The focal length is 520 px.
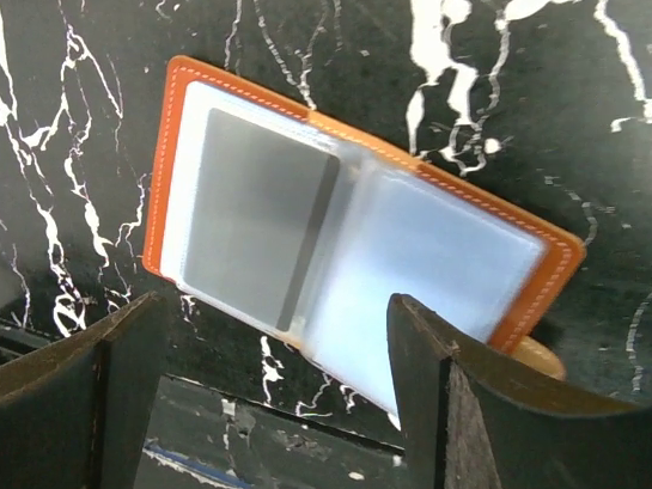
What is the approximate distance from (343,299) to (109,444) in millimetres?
113

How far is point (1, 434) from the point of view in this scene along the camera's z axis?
0.214 ft

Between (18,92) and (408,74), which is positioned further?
(18,92)

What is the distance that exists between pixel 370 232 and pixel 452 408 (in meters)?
0.102

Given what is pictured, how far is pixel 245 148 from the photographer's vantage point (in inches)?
7.49

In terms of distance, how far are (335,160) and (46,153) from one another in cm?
15.7

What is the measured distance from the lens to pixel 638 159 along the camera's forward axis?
0.509ft

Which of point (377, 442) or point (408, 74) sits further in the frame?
point (377, 442)

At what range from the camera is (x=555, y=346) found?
190mm

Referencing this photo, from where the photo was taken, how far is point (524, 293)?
17.2cm

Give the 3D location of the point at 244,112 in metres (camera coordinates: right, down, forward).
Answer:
(-0.029, -0.047, 0.185)

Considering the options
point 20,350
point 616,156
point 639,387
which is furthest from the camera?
point 20,350

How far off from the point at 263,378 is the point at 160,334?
119mm

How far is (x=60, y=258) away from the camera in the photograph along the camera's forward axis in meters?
0.277

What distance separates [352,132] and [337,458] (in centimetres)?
17.0

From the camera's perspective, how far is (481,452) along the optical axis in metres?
0.076

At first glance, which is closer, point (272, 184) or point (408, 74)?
point (408, 74)

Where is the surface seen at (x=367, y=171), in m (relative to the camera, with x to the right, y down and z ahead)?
(0.014, -0.025, 0.177)

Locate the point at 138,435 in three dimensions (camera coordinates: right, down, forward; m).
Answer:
(-0.045, 0.046, 0.122)

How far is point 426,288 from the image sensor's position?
0.184m

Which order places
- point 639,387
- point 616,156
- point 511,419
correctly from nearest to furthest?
point 511,419 → point 616,156 → point 639,387

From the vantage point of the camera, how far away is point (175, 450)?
0.318 m

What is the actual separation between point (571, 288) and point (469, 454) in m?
0.117
